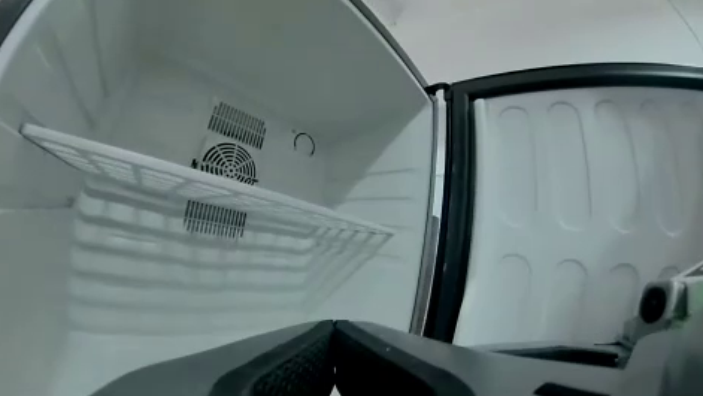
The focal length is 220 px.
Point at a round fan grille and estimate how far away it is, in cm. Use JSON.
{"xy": [227, 160], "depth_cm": 35.0}
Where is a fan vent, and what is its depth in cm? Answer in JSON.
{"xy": [230, 120], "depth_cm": 35.2}
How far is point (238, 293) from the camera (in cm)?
36.0
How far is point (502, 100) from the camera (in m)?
0.28
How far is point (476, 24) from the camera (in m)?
1.81
